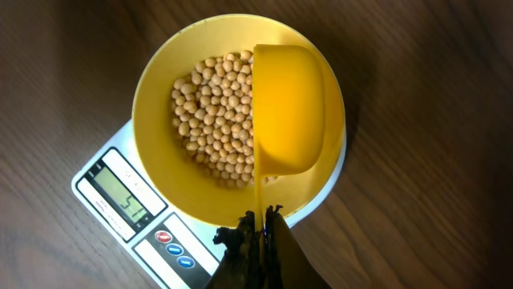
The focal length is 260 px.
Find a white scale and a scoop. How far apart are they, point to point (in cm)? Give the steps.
White scale: pixel (164, 238), depth ≈ 22.0 cm
Scoop: pixel (287, 73), depth ≈ 10.0 cm
Gap in the image plane ≈ 13.9 cm
Depth gap = 22.0 − 10.0 = 12.0 cm
Distance = √(gap in the image plane² + depth gap²) = √(13.9² + 12.0²) = 18.4 cm
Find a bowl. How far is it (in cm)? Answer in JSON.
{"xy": [227, 33], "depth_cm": 14.9}
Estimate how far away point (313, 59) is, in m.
0.107
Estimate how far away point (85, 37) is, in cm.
22.3
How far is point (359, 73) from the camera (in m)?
0.219
